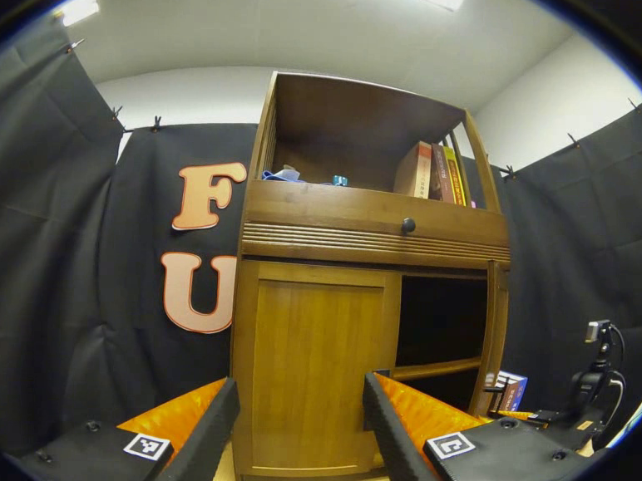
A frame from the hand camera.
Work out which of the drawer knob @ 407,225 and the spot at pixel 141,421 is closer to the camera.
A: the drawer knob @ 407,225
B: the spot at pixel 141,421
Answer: B
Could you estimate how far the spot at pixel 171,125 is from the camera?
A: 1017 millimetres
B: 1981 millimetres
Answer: A
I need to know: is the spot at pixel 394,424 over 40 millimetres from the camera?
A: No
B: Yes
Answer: B
